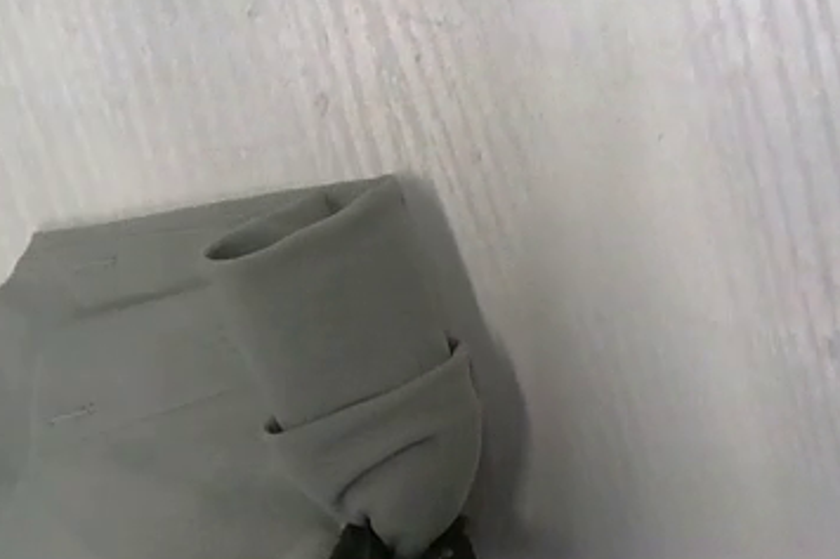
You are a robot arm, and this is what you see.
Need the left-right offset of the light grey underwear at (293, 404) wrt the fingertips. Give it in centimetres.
2 centimetres left
